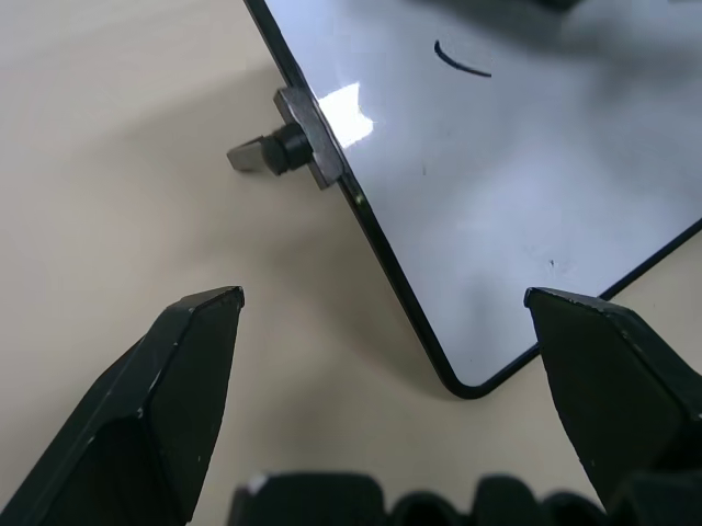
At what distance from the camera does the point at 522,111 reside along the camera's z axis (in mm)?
154

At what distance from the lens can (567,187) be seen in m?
0.159

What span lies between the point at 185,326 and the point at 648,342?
0.250 ft

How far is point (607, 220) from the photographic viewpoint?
164 mm

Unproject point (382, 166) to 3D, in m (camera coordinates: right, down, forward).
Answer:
(0.010, -0.032, 0.140)

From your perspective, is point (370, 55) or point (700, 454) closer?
point (700, 454)

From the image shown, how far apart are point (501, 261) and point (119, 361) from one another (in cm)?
12.3

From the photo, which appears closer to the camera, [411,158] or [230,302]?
[230,302]

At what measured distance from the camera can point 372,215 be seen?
0.139m

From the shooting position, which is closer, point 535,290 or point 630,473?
point 630,473

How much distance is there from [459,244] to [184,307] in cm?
9.6

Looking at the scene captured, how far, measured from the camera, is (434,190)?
144 millimetres

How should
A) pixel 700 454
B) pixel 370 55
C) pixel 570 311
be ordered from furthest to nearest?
pixel 370 55, pixel 570 311, pixel 700 454

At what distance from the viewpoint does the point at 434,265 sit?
14.3 cm

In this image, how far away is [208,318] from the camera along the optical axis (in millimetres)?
80

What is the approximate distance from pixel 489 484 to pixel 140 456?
4.9 cm

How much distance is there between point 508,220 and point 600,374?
0.276ft

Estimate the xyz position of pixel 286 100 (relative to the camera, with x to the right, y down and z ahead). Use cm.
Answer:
(-1.9, -5.0, 13.2)

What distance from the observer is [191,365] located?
0.071 m

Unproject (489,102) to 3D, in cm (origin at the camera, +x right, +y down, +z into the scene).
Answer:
(4.9, -5.7, 15.1)

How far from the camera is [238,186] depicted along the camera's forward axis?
0.168 meters

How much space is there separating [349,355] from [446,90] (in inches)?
3.80

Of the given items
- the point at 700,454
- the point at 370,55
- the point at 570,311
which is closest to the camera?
the point at 700,454
